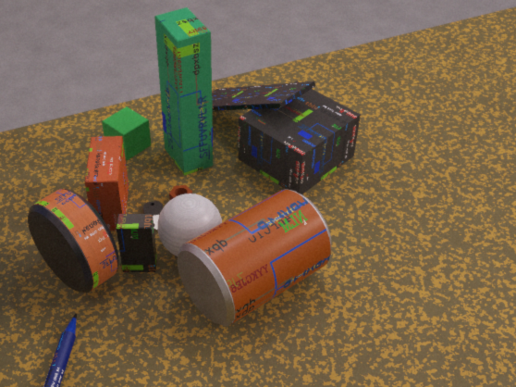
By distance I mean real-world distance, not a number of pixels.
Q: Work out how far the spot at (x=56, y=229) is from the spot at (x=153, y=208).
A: 0.139 metres
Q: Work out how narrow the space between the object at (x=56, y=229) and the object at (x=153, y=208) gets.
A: 0.064 metres
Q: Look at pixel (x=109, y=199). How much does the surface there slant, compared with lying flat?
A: 90°
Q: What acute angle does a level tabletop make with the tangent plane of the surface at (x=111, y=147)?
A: 0°
